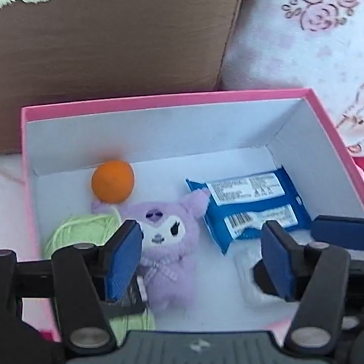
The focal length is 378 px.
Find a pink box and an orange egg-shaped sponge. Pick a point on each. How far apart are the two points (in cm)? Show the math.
Pink box: pixel (174, 99), depth ≈ 32.6 cm
Orange egg-shaped sponge: pixel (112, 182), depth ≈ 34.0 cm
Difference across the image ≈ 9.4 cm
Depth difference = 34.0 - 32.6 = 1.4 cm
Distance = sqrt(difference across the image^2 + depth difference^2) = sqrt(9.4^2 + 1.4^2) = 9.5 cm
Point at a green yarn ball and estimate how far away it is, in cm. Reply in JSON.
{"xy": [78, 231], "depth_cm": 26.6}
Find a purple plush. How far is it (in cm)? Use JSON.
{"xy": [166, 243], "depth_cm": 31.7}
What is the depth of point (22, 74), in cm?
27.6
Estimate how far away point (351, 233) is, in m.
0.199
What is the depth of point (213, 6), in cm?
30.6
